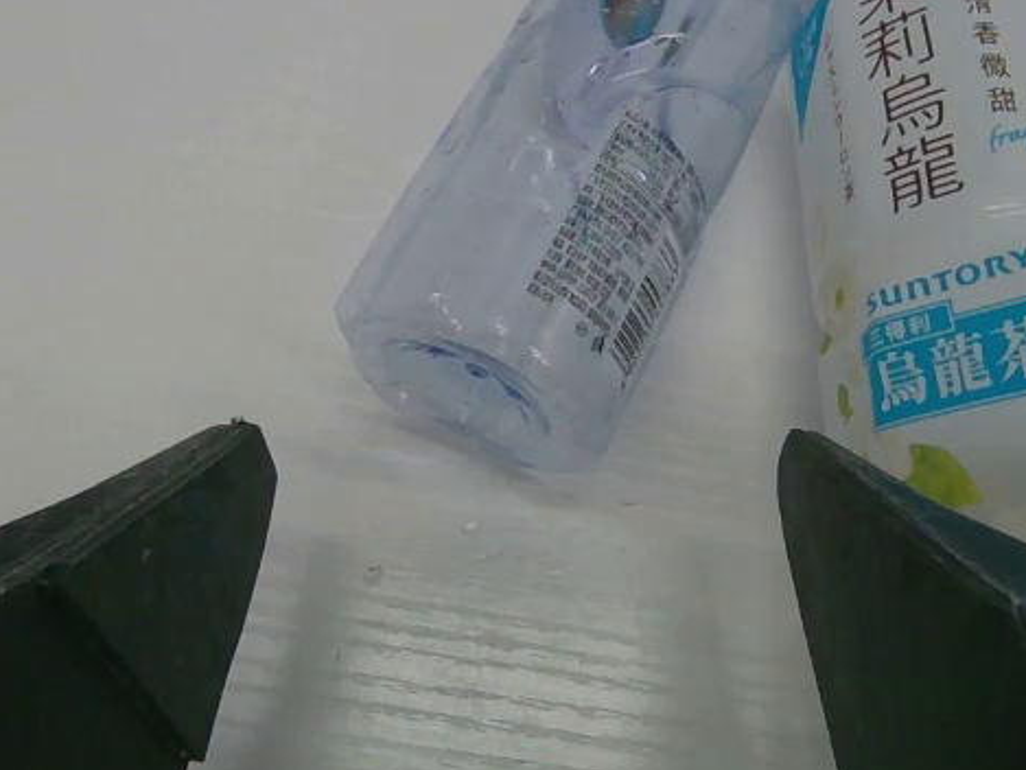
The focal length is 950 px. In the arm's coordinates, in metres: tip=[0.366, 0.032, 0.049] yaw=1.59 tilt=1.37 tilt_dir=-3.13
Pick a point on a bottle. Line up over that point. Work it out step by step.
Bottle: pixel (508, 296)
Going straight down, the gripper lands at: (520, 528)
Error right in the picture ≈ -0.003 m
Error up in the picture ≈ 0.022 m
Picture right, in the arm's axes = (cos(yaw), sin(yaw)) = (cos(1.59), sin(1.59)) = (-0.019, 1.000)
Picture up, in the arm's axes = (-sin(yaw), cos(yaw)) = (-1.000, -0.019)
Move = error right × picture right + error up × picture up = -0.003 × (-0.019, 1.000) + 0.022 × (-1.000, -0.019) = (-0.022, -0.003) m
Goal = tip + move = (0.366, 0.032) + (-0.022, -0.003) = (0.344, 0.029) m
Distance to move = √((-0.022)² + (-0.003)²) = 0.022 m
Lined up already (within 0.02 m)? 0.022 ≥ 0.02, so no
